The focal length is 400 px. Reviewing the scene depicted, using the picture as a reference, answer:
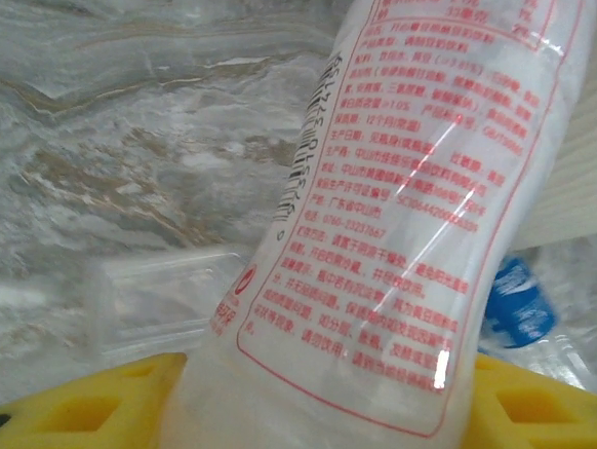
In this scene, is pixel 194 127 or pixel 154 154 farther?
pixel 194 127

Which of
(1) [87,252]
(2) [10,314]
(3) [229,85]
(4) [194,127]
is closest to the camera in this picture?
(2) [10,314]

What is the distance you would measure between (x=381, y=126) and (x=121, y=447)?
0.208 ft

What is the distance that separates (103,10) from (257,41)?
138mm

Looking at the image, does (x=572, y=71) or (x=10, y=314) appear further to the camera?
(x=10, y=314)

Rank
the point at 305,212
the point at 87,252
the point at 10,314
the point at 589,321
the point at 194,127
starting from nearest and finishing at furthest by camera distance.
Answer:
the point at 305,212, the point at 10,314, the point at 87,252, the point at 194,127, the point at 589,321

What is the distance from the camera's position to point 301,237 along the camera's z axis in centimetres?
6.0

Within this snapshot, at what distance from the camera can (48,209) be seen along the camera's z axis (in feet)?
0.844

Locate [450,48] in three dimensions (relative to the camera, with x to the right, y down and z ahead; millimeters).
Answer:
(24, -28, 63)

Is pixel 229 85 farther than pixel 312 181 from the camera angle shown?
Yes

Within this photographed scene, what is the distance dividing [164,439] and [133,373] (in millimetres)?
18

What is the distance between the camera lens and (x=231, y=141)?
13.33 inches

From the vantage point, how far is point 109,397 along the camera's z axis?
0.229ft

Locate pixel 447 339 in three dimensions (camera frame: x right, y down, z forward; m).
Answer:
(0.021, 0.016, 0.056)

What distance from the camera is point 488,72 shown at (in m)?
0.062

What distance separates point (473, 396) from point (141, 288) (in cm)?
24.2

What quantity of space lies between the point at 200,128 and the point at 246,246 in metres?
0.104

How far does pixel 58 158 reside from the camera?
270mm

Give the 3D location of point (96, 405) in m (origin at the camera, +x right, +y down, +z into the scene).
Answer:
(-0.036, 0.032, 0.070)

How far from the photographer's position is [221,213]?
1.026 ft

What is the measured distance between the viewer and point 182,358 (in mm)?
88

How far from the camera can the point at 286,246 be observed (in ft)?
0.200

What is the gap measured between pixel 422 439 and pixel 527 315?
0.358 meters
